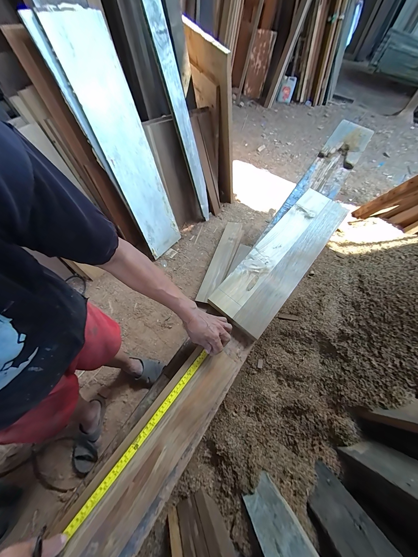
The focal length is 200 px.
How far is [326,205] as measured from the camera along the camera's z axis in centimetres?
83.3

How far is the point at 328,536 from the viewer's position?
0.558m

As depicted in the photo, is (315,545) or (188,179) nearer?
(315,545)

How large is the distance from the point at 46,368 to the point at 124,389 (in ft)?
2.540

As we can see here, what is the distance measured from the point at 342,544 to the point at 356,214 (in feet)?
6.282

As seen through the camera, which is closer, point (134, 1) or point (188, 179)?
point (134, 1)

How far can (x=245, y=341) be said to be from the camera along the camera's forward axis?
609 mm

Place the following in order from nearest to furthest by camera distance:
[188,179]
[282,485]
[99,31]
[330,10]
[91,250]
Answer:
[91,250]
[282,485]
[99,31]
[188,179]
[330,10]

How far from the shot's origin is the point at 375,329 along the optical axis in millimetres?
846

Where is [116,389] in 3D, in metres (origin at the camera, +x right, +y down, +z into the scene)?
(-0.496, 0.598, 1.088)

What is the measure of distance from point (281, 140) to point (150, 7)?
1890mm

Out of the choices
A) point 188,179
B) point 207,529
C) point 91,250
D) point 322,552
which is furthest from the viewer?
point 188,179

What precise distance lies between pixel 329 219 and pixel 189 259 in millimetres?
946

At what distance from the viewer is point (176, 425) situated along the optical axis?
0.464 meters

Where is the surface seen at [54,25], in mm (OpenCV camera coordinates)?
(-555, -905, 725)

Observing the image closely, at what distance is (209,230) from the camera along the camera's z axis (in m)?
1.670

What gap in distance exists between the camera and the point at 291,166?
2.171 metres

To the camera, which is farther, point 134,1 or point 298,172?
point 298,172

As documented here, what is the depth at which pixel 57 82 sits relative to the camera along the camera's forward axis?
795 mm

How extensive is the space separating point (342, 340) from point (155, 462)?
0.869 m

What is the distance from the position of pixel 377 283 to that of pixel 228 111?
120.5 centimetres

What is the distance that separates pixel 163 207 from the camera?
1.366 metres

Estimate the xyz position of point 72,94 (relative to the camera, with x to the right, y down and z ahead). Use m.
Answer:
(-0.559, -0.752, 0.825)
